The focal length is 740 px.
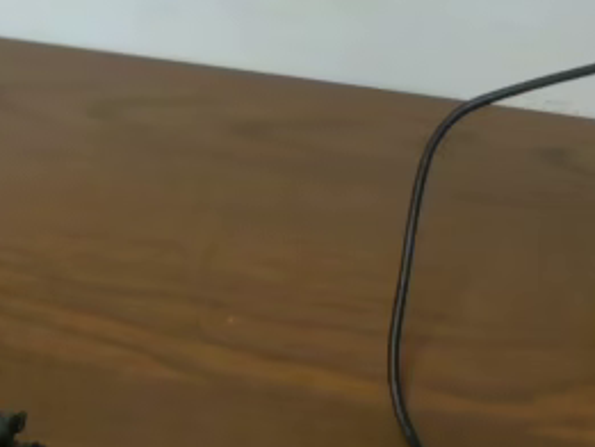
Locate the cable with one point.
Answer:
[402, 290]

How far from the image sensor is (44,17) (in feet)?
2.07

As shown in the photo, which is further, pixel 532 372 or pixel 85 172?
pixel 85 172

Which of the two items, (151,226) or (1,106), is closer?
(151,226)

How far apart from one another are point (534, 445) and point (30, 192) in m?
0.32

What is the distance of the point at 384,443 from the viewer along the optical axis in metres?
0.30

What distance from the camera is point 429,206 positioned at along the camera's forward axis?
0.46m

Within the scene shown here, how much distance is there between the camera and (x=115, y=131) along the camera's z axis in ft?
1.71

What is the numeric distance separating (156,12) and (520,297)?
38.7 centimetres

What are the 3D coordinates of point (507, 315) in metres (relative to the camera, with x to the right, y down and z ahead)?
(0.108, 0.047, 0.371)

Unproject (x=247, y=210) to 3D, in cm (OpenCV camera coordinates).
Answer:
(-2.8, -0.8, 44.4)

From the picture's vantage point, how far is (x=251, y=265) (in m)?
0.40

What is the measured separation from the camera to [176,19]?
61.1cm

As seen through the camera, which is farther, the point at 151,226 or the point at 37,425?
the point at 151,226

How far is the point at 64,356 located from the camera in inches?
13.31

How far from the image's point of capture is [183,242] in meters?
0.41

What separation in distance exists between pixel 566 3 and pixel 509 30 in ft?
0.16

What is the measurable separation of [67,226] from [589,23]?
1.339 ft
